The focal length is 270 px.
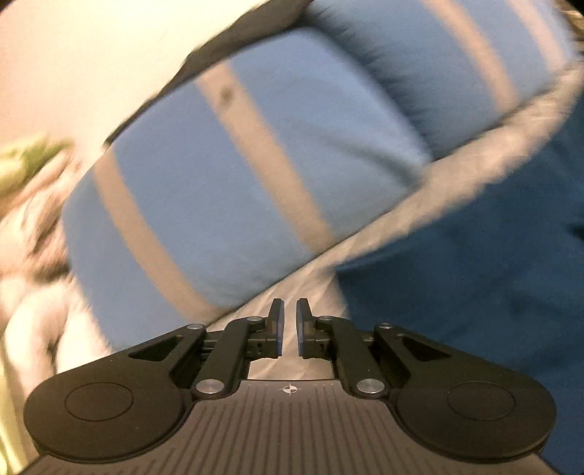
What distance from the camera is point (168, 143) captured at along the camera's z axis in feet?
1.09

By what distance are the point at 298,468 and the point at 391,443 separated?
1.9 centimetres

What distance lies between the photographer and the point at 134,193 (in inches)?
13.37

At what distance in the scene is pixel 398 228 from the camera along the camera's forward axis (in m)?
0.31

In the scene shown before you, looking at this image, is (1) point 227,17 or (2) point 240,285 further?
(1) point 227,17

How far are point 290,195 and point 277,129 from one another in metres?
0.09

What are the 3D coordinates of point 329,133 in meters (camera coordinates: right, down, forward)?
(0.052, -0.142, 0.327)

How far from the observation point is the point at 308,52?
12.98 inches

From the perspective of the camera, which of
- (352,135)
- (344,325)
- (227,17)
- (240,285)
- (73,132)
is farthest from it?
(73,132)

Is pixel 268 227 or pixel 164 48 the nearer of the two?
pixel 268 227

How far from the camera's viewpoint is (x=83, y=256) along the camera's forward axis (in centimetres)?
35.6

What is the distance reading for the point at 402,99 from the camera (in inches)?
12.83

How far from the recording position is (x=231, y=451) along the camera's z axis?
0.04m

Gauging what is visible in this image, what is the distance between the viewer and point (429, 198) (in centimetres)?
30.2

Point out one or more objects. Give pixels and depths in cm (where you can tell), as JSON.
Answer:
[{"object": "bedcover", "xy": [310, 277], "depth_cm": 35.1}, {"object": "dark blue garment", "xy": [474, 274]}]

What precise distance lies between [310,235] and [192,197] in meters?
0.17

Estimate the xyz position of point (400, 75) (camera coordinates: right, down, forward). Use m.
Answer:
(0.160, -0.241, 0.310)

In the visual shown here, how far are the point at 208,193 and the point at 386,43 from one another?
0.34m
